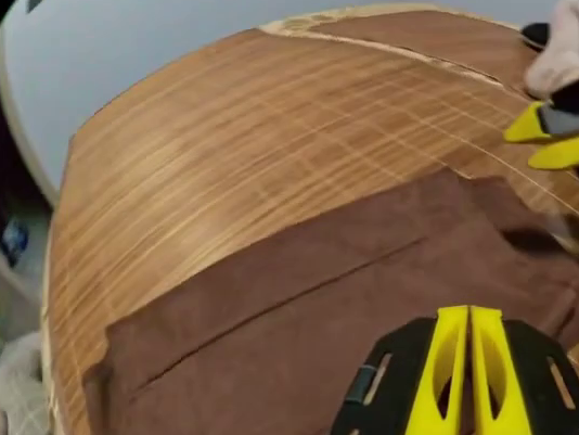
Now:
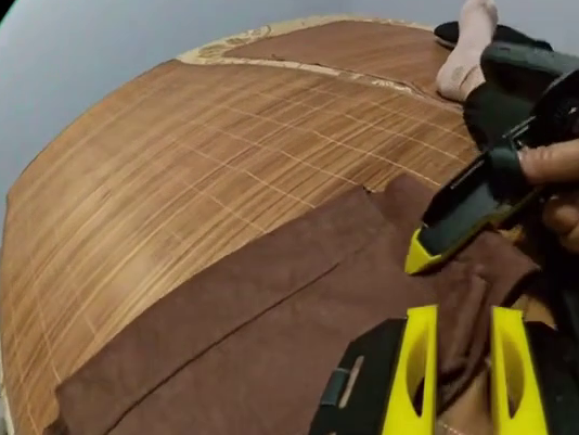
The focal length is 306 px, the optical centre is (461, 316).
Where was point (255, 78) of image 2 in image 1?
[345, 55]
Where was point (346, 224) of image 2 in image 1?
[439, 202]
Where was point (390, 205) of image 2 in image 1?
[482, 194]
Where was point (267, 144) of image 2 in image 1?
[359, 118]
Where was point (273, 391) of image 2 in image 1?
[350, 353]
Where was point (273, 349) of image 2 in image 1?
[356, 312]
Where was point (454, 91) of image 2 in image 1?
[543, 92]
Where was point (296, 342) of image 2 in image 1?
[380, 308]
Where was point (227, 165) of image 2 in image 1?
[317, 132]
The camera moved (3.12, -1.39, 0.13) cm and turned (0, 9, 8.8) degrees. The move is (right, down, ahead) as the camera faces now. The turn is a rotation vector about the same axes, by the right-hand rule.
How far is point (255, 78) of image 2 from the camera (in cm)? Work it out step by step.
Same point in image 1: (345, 55)
Lens distortion: too large to triangulate
Estimated depth: about 50.4 cm
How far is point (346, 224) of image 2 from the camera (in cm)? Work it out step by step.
Same point in image 1: (439, 202)
Lens distortion: too large to triangulate
Estimated depth: about 29.4 cm
